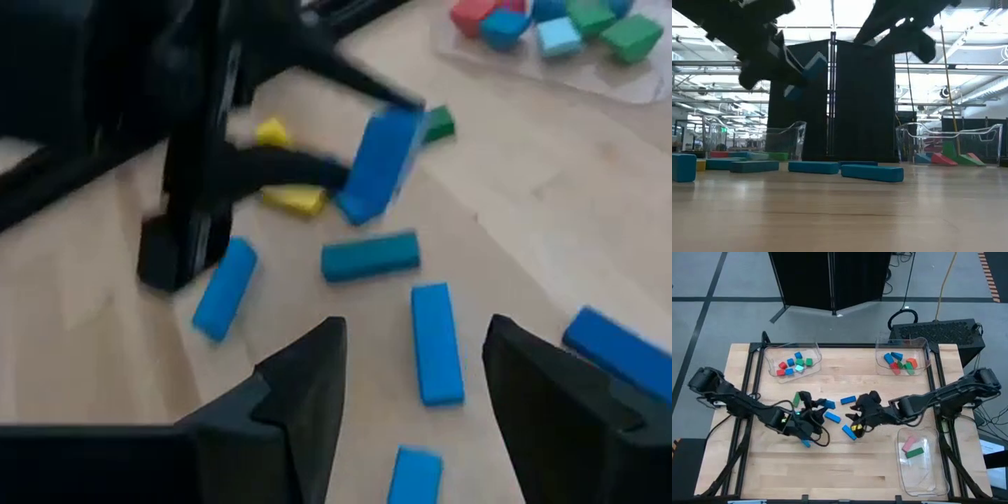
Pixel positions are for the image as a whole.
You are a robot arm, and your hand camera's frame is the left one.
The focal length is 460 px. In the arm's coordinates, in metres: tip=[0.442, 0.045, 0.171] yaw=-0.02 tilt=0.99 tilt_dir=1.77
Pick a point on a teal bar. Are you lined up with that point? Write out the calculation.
Teal bar: pixel (370, 255)
Spot straight below the gripper: (496, 459)
Gap right in the image ≈ -0.069 m
Gap up in the image ≈ 0.137 m
Image right, in the arm's axes = (cos(yaw), sin(yaw)) = (cos(-0.02), sin(-0.02)) = (1.000, -0.020)
Image up, in the arm's axes = (-sin(yaw), cos(yaw)) = (0.020, 1.000)
Move = gap right × image right + gap up × image up = -0.069 × (1.000, -0.020) + 0.137 × (0.020, 1.000) = (-0.066, 0.138) m
Target = tip + move = (0.442, 0.045) + (-0.066, 0.138) = (0.376, 0.183) m
Distance to move = √((-0.066)² + 0.138²) = 0.153 m
Lined up (within 0.02 m)? 0.153 ≥ 0.02, so no
